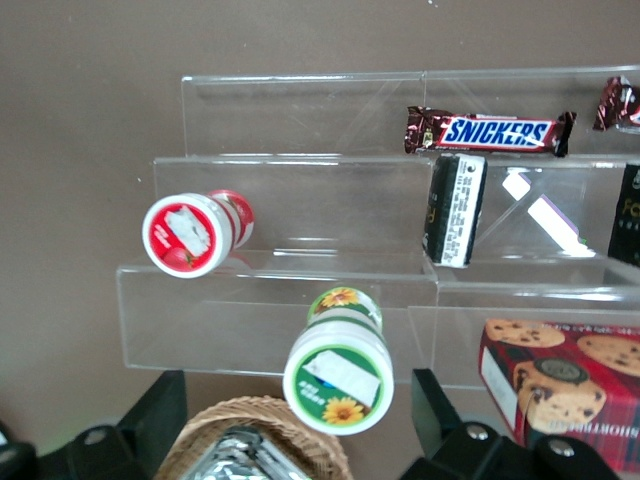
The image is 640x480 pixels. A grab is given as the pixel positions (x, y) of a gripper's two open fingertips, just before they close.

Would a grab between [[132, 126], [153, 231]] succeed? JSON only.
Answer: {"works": false, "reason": "finger_hits_object"}

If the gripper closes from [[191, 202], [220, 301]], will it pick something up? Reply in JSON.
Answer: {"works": false, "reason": "finger_hits_object"}

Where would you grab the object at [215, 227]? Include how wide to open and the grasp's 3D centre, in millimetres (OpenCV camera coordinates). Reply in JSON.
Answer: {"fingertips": [[181, 179], [220, 280]], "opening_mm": 77, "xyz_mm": [-88, -7, 275]}

